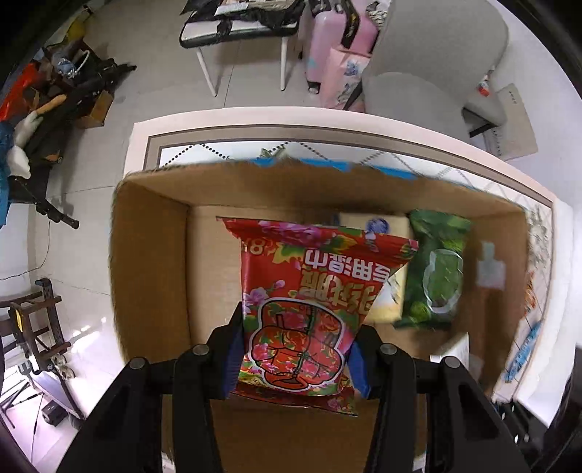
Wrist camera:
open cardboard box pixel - column 152, row 262
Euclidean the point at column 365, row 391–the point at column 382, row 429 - 0.026 m.
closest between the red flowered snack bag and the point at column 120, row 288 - The red flowered snack bag.
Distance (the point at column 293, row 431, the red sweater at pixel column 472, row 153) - Not found.
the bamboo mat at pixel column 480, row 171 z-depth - No bamboo mat in view.
